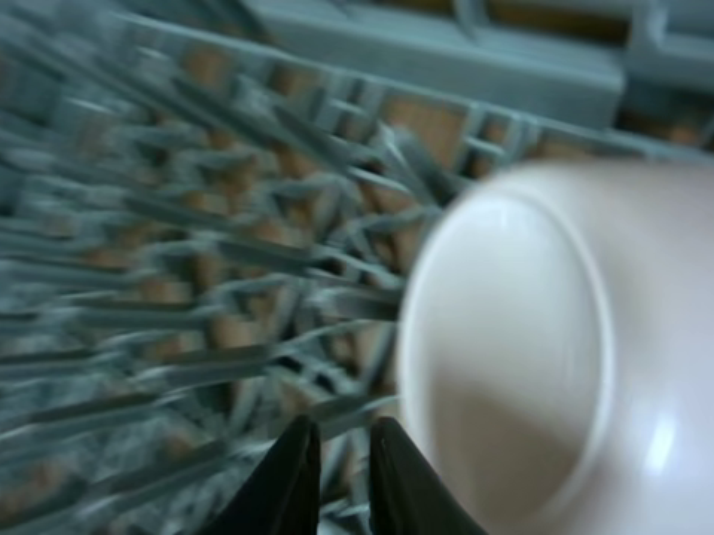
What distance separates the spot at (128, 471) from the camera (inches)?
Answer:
10.4 inches
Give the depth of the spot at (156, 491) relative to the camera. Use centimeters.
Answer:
25.4 centimeters
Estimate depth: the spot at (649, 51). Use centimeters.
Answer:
14.1 centimeters
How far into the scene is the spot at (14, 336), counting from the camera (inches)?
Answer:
11.9 inches
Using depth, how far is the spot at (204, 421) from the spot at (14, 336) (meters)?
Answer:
0.152 meters
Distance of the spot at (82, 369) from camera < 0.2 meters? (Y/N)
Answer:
N
